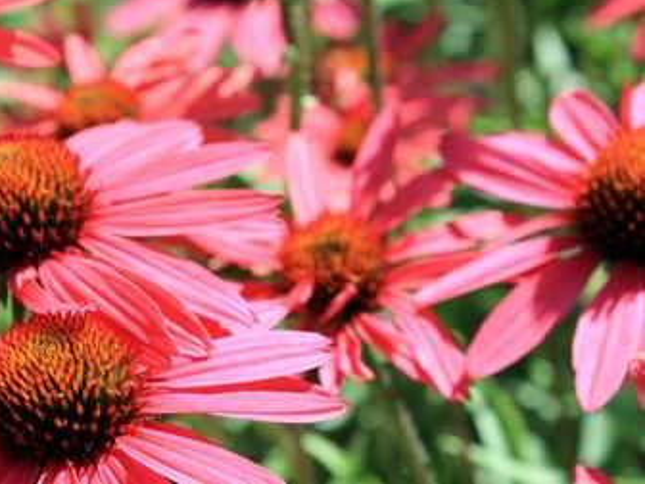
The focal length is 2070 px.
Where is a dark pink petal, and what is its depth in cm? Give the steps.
Pixel: (252, 402)
Opposite edges: (144, 402), (346, 404)
Apparent span = sqrt((346 - 144)**2 + (404 - 402)**2) = 202 px
Real span ~ 4.0 cm
Depth = focal length * real span / apparent span = 2070 * 4.0 / 202 = 41.0 cm
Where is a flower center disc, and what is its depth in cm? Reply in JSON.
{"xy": [60, 387], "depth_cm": 41.6}
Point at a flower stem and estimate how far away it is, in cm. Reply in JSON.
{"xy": [298, 56], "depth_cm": 57.7}
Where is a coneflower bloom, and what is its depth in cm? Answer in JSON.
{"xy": [71, 241], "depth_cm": 46.3}
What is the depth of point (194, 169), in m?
0.47
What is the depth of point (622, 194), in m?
0.47
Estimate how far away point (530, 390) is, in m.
0.68
